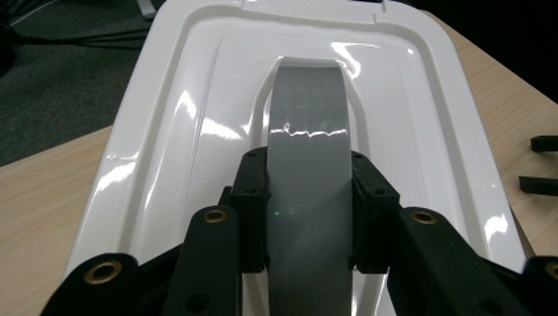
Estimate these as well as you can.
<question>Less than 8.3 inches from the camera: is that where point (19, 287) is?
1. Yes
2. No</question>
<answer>2</answer>
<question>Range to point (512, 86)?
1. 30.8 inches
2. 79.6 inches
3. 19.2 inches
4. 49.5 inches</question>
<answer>3</answer>
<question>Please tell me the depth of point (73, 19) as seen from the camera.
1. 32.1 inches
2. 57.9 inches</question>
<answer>2</answer>
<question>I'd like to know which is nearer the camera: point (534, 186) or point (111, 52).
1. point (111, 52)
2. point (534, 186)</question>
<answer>2</answer>
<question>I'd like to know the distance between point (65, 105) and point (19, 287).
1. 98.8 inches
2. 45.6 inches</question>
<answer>2</answer>
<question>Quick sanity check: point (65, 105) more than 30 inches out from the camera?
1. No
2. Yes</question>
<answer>2</answer>
